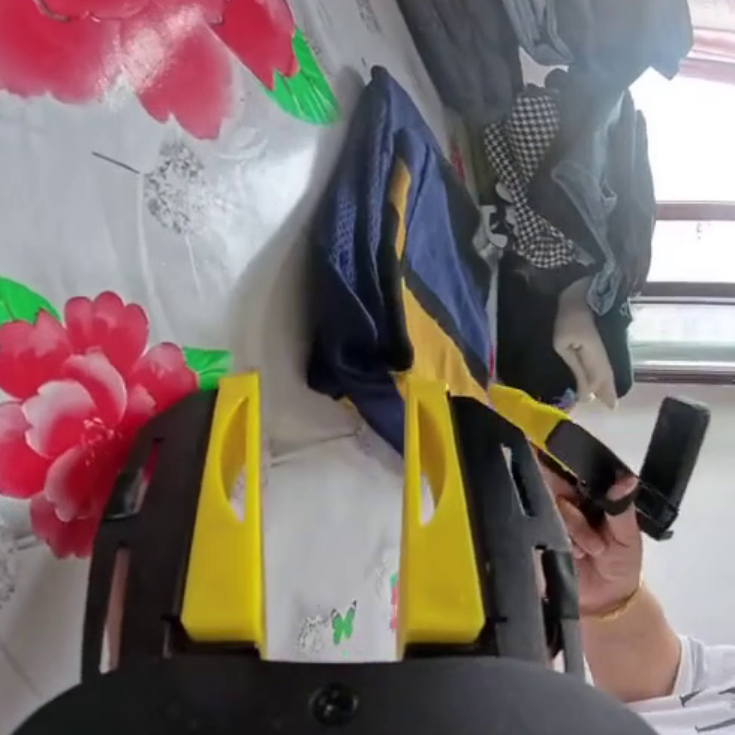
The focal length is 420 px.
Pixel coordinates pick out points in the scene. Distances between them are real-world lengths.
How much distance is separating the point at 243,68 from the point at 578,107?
503mm

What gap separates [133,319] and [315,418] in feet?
0.34

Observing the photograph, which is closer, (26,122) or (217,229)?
(26,122)

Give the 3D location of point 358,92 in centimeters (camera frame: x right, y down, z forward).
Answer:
(-0.4, -17.8, 24.0)

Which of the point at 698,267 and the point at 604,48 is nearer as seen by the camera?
the point at 604,48

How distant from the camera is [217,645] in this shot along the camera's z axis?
0.06 meters

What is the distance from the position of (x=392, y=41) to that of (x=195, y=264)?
31.4 centimetres

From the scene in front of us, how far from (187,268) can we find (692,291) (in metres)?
2.77

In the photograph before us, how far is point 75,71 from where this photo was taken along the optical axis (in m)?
0.08

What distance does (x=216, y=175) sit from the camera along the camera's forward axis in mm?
139

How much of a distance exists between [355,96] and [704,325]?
277.7cm

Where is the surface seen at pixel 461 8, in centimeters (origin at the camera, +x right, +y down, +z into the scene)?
(10.3, -37.3, 34.1)

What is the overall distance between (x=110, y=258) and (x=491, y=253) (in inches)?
26.35

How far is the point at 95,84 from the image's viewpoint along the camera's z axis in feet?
0.30

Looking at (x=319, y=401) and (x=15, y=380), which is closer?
(x=15, y=380)

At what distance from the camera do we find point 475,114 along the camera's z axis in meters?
0.45

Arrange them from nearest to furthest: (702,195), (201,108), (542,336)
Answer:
(201,108) → (542,336) → (702,195)

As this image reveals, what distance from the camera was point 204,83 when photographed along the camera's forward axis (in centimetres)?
12.8

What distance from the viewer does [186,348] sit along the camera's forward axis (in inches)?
5.11

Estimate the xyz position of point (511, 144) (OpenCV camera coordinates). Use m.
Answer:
(0.198, -0.303, 0.514)

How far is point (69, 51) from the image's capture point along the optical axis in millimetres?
81

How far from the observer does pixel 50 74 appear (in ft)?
0.25

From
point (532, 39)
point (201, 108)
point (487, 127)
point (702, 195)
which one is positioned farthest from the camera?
point (702, 195)
